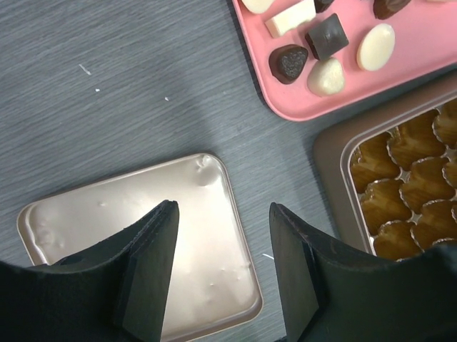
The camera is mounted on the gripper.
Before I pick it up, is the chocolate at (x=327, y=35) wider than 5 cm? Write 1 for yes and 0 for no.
0
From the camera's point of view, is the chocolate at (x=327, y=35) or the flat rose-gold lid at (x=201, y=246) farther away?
The flat rose-gold lid, by depth.
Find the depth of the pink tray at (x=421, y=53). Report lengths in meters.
Its depth is about 0.252 m.
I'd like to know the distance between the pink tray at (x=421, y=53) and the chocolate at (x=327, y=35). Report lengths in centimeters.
That's roughly 10.1 cm.
